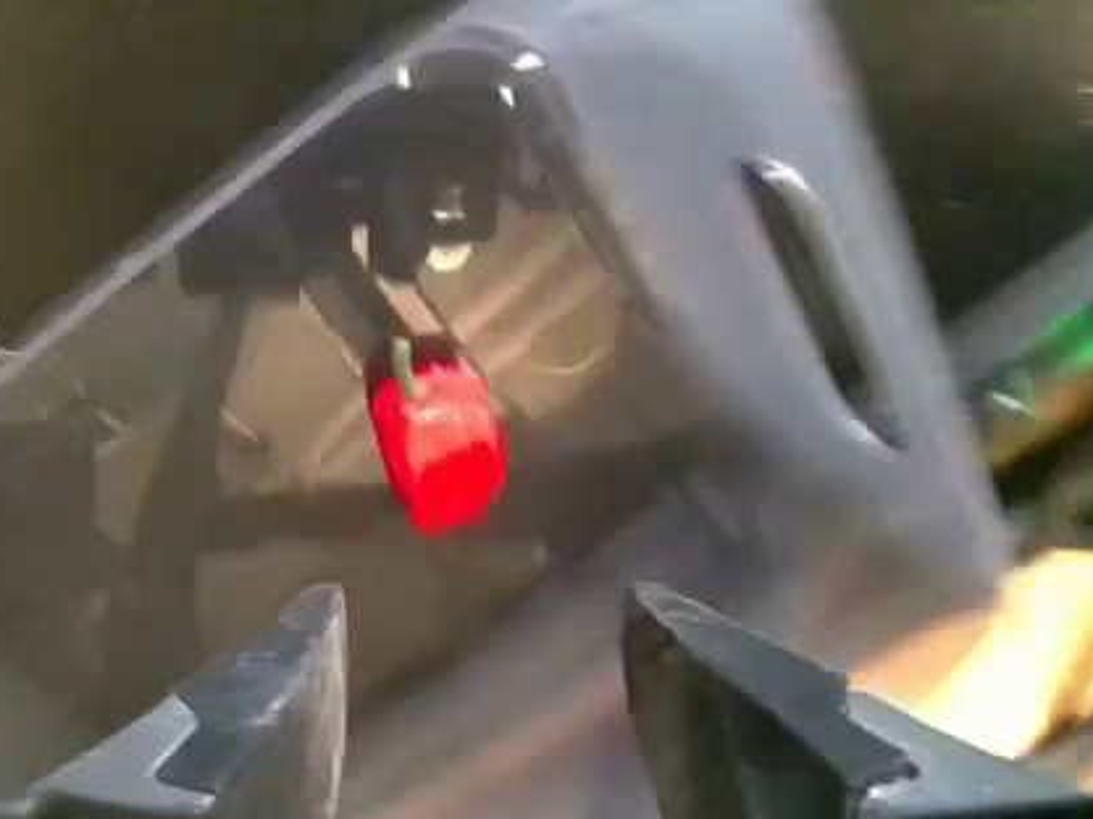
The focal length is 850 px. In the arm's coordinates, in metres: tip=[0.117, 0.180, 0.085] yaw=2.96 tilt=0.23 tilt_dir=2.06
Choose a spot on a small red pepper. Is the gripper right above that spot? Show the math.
Small red pepper: pixel (432, 397)
Where the gripper would land: (421, 373)
Gap right in the picture ≈ 0.002 m
Gap up in the picture ≈ -0.004 m
Picture right, in the arm's axes = (cos(yaw), sin(yaw)) = (cos(2.96), sin(2.96)) = (-0.984, 0.181)
Picture up, in the arm's axes = (-sin(yaw), cos(yaw)) = (-0.181, -0.984)
Move = gap right × picture right + gap up × picture up = 0.002 × (-0.984, 0.181) + (-0.004) × (-0.181, -0.984) = (-0.001, 0.004) m
Goal = tip + move = (0.117, 0.180) + (-0.001, 0.004) = (0.116, 0.184) m
Length of the move = √((-0.001)² + 0.004²) = 0.004 m
Lined up (within 0.02 m)? 0.004 < 0.02, so yes
